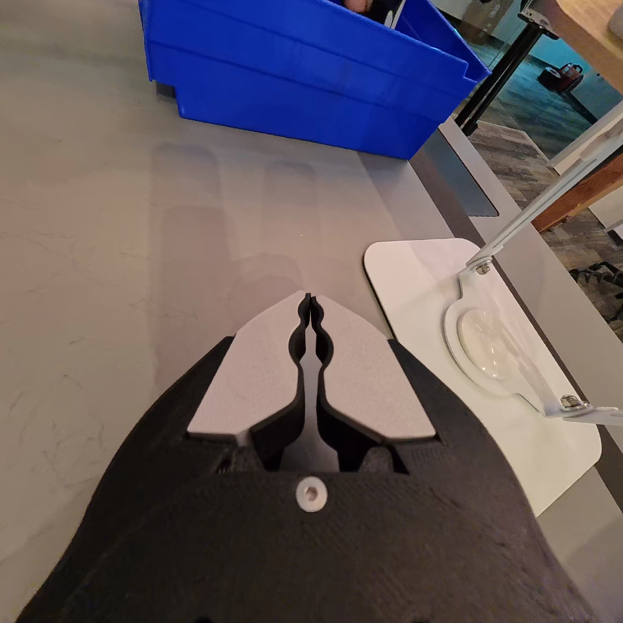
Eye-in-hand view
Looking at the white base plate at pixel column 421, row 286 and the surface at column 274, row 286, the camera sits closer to the surface at column 274, row 286.
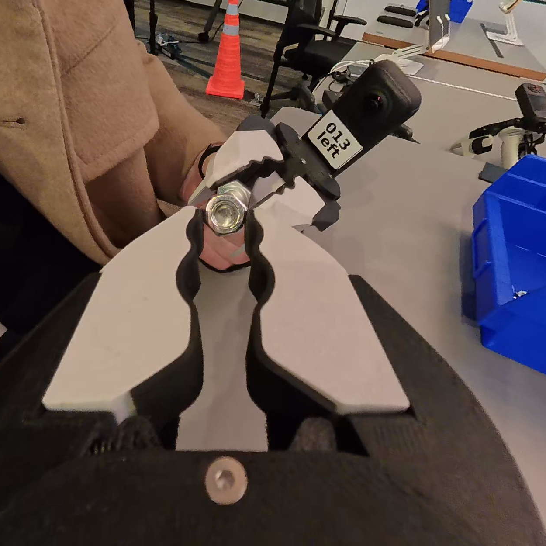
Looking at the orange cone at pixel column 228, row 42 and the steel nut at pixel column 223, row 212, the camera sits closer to the steel nut.
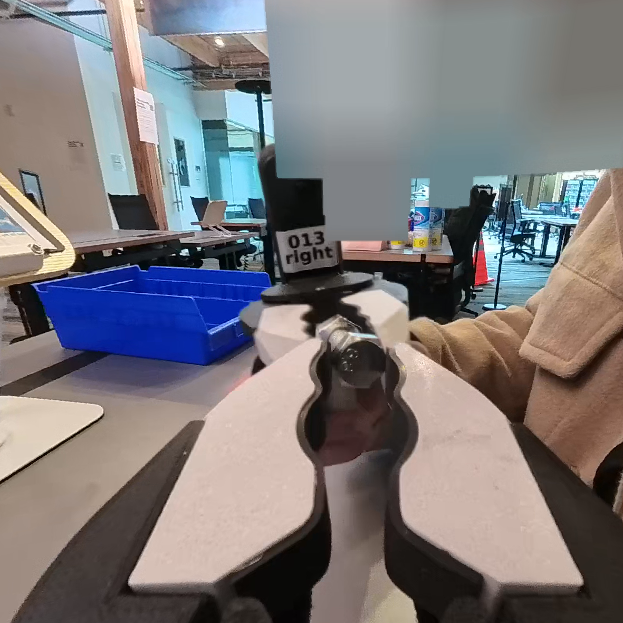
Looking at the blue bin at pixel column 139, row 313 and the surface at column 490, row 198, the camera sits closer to the blue bin at pixel column 139, row 313.
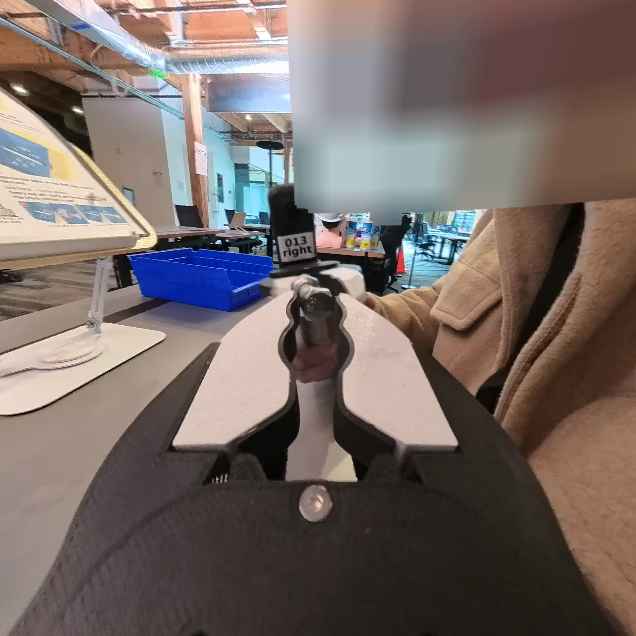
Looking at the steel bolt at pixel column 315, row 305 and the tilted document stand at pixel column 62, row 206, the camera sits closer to the steel bolt.
